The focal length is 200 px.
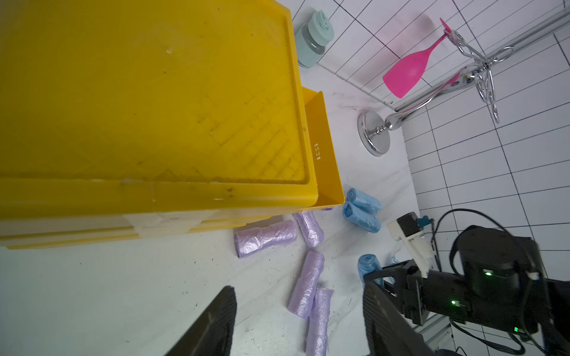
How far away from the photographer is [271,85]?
0.538ft

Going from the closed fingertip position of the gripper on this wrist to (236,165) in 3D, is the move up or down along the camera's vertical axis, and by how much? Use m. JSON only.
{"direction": "up", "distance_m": 0.059}

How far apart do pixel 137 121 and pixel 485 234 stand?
0.362 m

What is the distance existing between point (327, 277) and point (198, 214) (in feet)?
1.214

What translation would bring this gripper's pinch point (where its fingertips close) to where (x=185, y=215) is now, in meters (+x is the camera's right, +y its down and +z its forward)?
(-0.067, -0.029, 0.027)

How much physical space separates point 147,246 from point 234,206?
0.726ft

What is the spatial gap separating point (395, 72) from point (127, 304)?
2.338ft

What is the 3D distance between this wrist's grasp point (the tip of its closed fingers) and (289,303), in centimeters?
29.4

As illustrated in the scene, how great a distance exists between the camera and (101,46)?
0.101 meters

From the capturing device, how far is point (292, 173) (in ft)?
0.510

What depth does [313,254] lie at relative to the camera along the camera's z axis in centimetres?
38.4

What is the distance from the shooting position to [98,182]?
0.087 m

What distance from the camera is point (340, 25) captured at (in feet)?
1.714

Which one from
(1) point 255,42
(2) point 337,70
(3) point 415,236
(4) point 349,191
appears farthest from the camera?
(2) point 337,70

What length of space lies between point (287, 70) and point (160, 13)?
0.313 ft

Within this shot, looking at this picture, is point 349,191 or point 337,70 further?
point 337,70

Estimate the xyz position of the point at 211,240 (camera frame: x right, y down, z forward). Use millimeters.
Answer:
(-128, 90, 310)

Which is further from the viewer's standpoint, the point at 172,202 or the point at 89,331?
the point at 89,331

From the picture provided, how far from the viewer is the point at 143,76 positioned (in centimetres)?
11.0

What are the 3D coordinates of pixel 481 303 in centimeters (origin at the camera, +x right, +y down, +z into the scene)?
(23.5, 14.7, 25.2)

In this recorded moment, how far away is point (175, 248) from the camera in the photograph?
0.920 feet

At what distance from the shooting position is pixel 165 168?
10.5cm

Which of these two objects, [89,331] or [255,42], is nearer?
[255,42]

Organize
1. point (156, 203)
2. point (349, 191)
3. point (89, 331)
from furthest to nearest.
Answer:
point (349, 191)
point (89, 331)
point (156, 203)

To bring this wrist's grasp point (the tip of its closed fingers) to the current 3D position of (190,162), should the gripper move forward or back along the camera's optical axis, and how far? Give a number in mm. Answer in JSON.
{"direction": "forward", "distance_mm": 18}

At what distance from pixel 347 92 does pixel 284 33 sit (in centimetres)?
51.8

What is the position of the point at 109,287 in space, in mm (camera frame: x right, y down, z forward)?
(-218, 119, 234)
